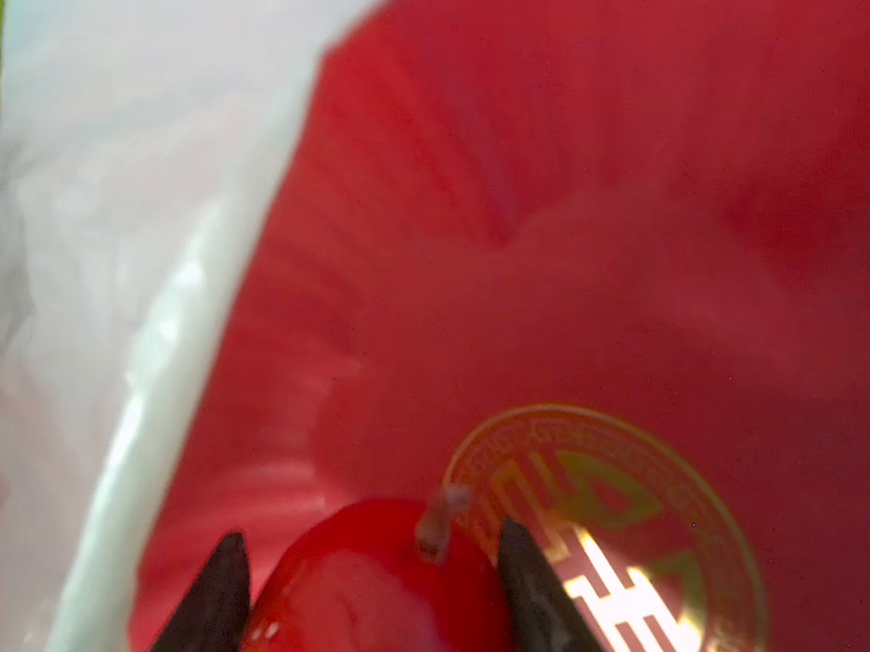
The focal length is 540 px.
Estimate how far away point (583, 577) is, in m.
0.106
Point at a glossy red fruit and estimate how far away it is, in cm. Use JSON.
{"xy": [374, 625], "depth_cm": 6.8}
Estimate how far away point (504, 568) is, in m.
0.083
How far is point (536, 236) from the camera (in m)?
0.105
